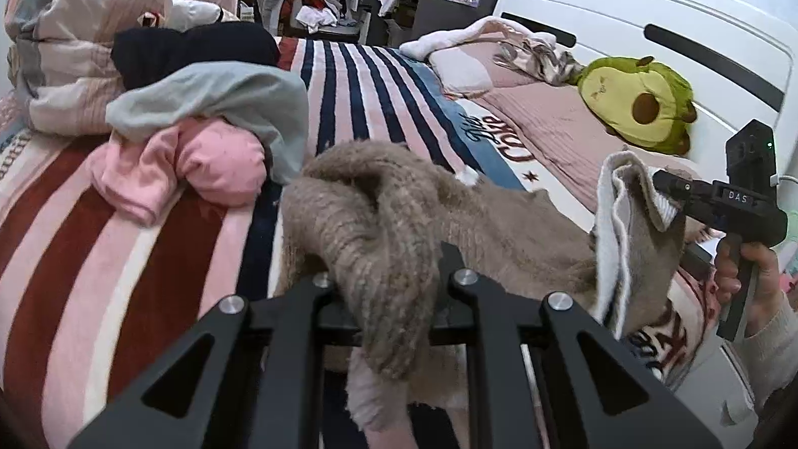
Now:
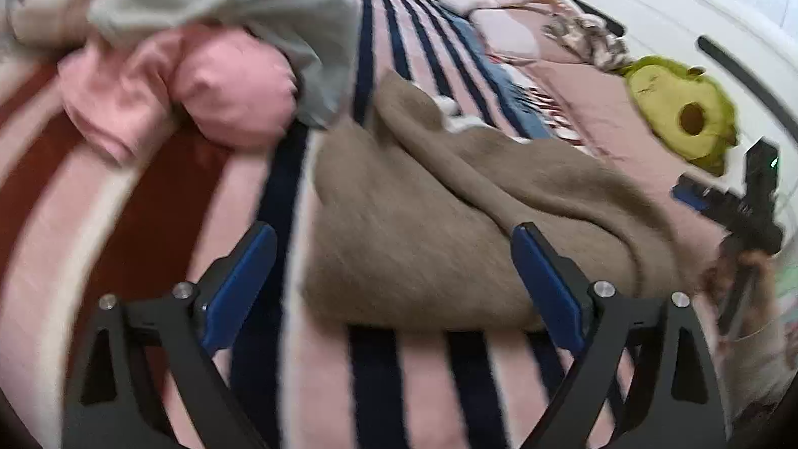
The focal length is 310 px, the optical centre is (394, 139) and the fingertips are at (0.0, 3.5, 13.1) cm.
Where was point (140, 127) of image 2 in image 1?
[158, 196]
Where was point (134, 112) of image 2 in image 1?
[152, 186]
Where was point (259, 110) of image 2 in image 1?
[240, 177]
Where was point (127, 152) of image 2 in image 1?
[151, 214]
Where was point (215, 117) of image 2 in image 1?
[209, 184]
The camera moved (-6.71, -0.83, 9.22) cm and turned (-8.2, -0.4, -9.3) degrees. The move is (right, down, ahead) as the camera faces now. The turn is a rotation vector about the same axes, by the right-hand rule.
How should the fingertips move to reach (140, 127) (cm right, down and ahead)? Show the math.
Same point in image 1: (158, 196)
Lens distortion: too large to triangulate
Estimated depth ≈ 18.9 cm
Right of the camera ≈ -20.6 cm
Down from the camera ≈ -1.0 cm
From the fingertips = (right, down, depth) − fingertips = (-20.6, -1.0, 18.9) − (0.0, 3.5, 13.1) = (-20.6, -4.5, 5.8) cm
Would closing now pinch that exact spot? no
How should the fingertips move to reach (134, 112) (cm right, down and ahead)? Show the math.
Same point in image 1: (152, 186)
Lens distortion: too large to triangulate
Estimated depth ≈ 18.7 cm
Right of the camera ≈ -21.3 cm
Down from the camera ≈ -2.2 cm
From the fingertips = (right, down, depth) − fingertips = (-21.3, -2.2, 18.7) − (0.0, 3.5, 13.1) = (-21.3, -5.7, 5.6) cm
Would closing now pinch that exact spot? no
